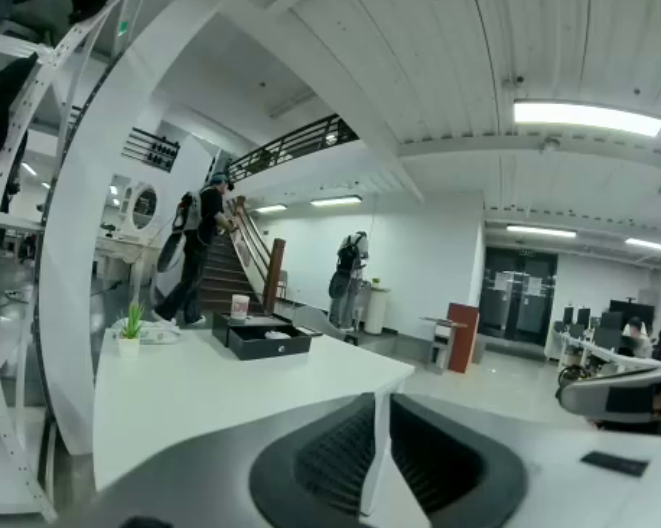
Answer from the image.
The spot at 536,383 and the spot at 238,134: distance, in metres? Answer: The distance is about 9.86 meters.
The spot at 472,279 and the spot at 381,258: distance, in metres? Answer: The distance is about 1.64 meters.
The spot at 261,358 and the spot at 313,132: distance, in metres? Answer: The distance is about 4.58 meters.
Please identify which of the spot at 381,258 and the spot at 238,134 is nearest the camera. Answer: That's the spot at 381,258.
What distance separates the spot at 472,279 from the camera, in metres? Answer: About 2.87 meters.
